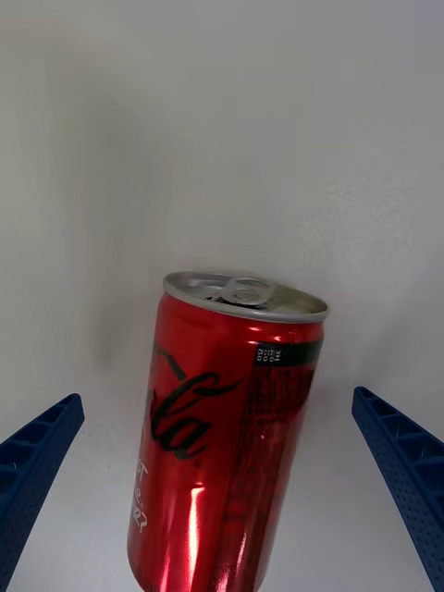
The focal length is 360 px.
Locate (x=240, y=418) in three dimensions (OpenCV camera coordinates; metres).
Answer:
(0.006, 0.033, 0.099)

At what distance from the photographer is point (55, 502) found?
0.165 metres

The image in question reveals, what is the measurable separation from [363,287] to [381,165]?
4.4 cm

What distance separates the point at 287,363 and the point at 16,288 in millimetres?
115

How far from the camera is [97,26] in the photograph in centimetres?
12.6

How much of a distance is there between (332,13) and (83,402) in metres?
0.173

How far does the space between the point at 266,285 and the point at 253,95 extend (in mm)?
67

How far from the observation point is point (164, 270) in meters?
0.142

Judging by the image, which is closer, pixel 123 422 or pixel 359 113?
pixel 359 113

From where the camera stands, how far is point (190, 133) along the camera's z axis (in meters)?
0.131

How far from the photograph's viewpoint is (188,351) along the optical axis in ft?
0.323

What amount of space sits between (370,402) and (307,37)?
128 millimetres

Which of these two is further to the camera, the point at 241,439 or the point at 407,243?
the point at 407,243

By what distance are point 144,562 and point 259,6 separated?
0.187 m

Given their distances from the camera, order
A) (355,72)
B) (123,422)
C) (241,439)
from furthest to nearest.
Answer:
(123,422) → (355,72) → (241,439)

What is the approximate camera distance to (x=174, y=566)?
0.362 ft

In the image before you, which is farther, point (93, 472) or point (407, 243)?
point (93, 472)

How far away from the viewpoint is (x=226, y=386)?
9.7 centimetres

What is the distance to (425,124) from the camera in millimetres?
123

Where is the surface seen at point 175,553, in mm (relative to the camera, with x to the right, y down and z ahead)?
(-14, 78, 110)

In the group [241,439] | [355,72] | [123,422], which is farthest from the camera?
[123,422]

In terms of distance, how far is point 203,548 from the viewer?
10.8cm

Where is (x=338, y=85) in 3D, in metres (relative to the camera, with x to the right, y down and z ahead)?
(0.040, -0.073, 0.124)
